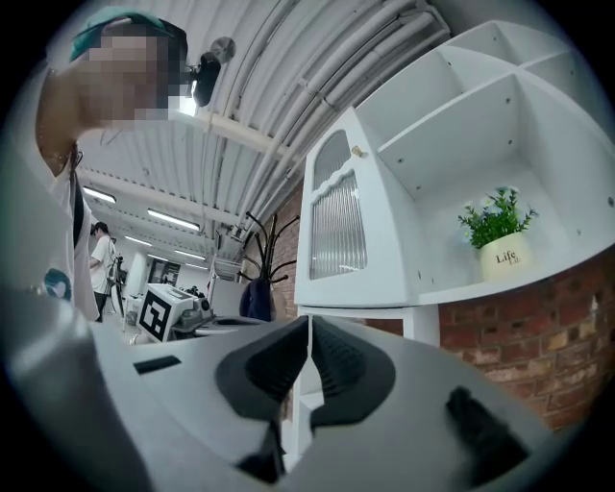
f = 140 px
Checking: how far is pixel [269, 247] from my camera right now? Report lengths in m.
Roughly 0.75 metres.
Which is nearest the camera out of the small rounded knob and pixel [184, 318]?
Pixel [184, 318].
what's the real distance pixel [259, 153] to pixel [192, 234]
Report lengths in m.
Roughly 3.68 metres.
